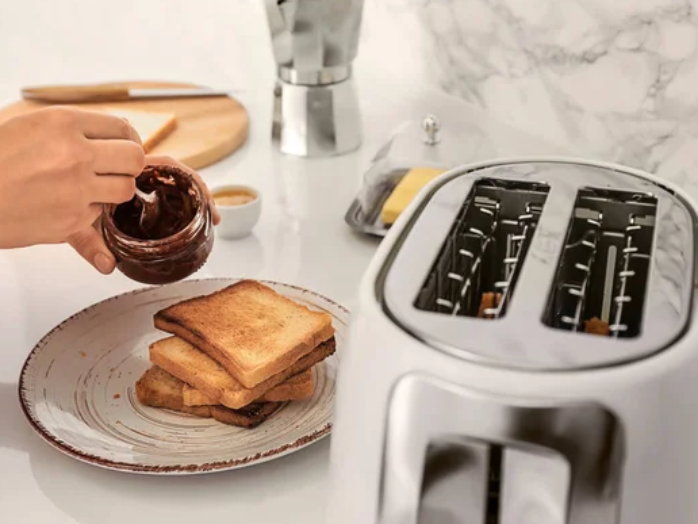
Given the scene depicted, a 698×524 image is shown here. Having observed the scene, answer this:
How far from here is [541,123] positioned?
1461 mm

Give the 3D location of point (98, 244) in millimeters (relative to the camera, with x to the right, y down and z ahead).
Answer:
(-268, -19, 1067)

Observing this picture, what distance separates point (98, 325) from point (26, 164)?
0.17 meters

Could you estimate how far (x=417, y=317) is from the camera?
1.78 feet

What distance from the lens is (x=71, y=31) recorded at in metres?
2.28

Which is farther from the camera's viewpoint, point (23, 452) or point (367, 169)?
point (367, 169)

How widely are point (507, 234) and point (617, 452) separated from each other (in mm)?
228

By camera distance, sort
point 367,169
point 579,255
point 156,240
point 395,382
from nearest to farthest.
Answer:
point 395,382, point 579,255, point 156,240, point 367,169

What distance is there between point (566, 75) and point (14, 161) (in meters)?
0.77

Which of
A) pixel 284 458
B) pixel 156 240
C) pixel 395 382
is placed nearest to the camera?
pixel 395 382

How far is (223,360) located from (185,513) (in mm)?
145

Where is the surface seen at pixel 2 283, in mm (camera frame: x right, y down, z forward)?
(-403, 25, 1160)

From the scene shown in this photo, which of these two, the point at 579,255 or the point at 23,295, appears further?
the point at 23,295

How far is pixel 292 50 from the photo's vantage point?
56.3 inches

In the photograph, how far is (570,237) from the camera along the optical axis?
0.67m

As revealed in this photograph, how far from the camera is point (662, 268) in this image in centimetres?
60

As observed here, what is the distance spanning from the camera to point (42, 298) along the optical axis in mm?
1122

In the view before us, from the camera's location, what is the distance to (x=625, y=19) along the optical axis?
4.12 feet

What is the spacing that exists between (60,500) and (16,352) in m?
0.26

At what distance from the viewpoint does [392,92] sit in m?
1.73

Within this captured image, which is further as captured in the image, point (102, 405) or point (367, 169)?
point (367, 169)

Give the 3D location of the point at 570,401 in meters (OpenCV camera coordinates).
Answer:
(0.11, 0.07, 0.49)

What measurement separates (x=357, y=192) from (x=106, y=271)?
1.33 feet
